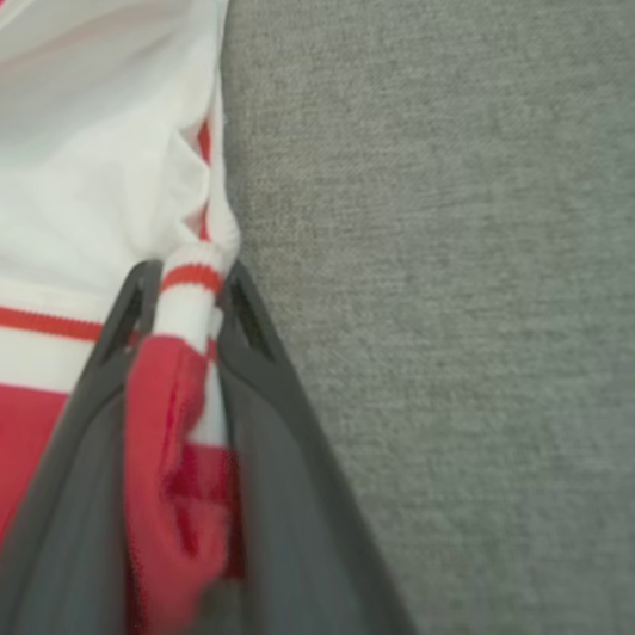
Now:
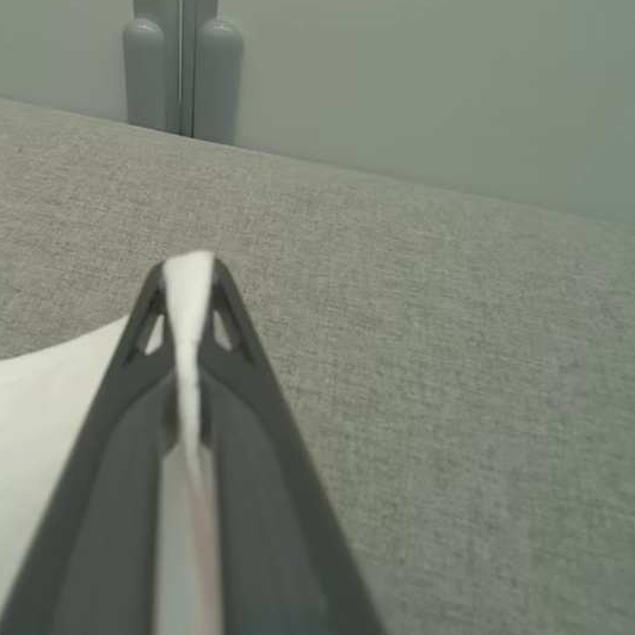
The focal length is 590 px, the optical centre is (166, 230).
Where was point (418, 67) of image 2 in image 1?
out of view
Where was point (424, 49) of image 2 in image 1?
out of view
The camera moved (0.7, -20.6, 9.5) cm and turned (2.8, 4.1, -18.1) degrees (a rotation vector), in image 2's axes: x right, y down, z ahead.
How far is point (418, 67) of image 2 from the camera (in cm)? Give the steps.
Match in image 1: out of view, so can't triangulate
Depth by eye ≈ 47.2 cm
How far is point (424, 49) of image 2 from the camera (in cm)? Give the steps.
Match in image 1: out of view, so can't triangulate
Depth by eye ≈ 46.1 cm
